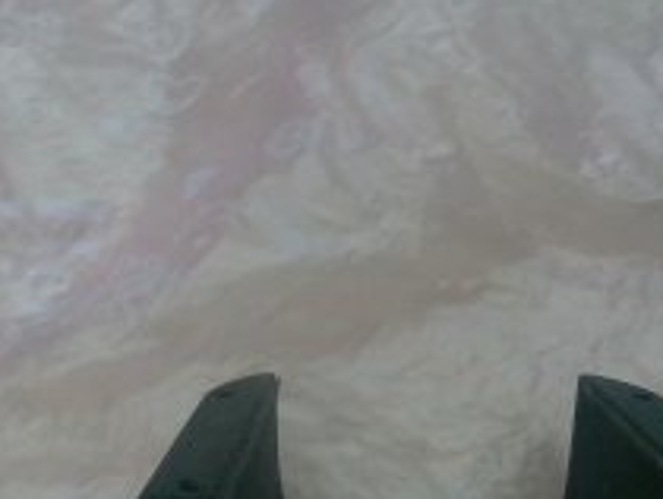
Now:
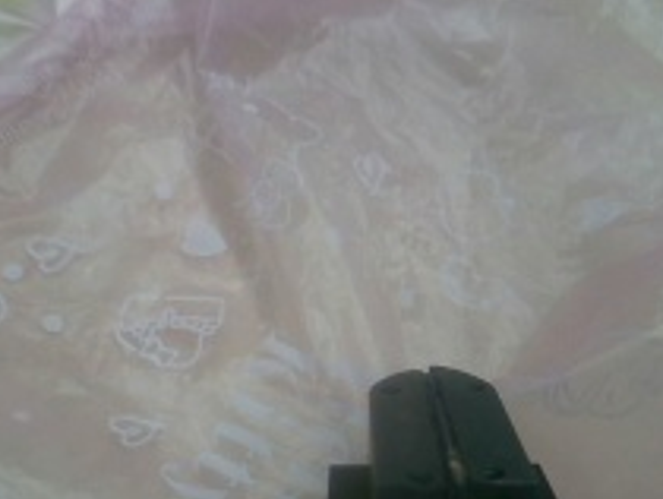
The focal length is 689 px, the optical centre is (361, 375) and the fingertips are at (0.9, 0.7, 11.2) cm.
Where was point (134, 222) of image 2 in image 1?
out of view
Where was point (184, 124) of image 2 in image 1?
out of view
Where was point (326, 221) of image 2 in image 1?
[10, 77]
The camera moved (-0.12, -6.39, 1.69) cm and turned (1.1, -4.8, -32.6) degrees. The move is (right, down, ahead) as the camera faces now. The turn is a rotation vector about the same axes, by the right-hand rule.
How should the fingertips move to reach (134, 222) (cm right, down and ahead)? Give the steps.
Same point in image 1: out of view, so can't triangulate
Estimated depth ≈ 13.1 cm
Right of the camera = (x - centre x) * depth / focal length = (134 - 361) * 13.1 / 689 = -4.3 cm
Down from the camera = (y - centre y) * depth / focal length = (222 - 375) * 13.1 / 689 = -2.9 cm
From the fingertips = (right, down, depth) - fingertips = (-4.3, -2.9, 13.1) - (0.9, 0.7, 11.2) = (-5.2, -3.6, 1.9) cm
Would the fingertips close on that exact spot? no
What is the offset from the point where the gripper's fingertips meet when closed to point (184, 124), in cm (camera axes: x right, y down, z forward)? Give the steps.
Same point in image 1: out of view, so can't triangulate
Estimated depth ≈ 14.1 cm
Right of the camera = (x - centre x) * depth / focal length = (184 - 361) * 14.1 / 689 = -3.6 cm
Down from the camera = (y - centre y) * depth / focal length = (124 - 375) * 14.1 / 689 = -5.1 cm
From the fingertips = (right, down, depth) - fingertips = (-3.6, -5.1, 14.1) - (0.9, 0.7, 11.2) = (-4.5, -5.8, 2.9) cm
Would the fingertips close on that exact spot? no
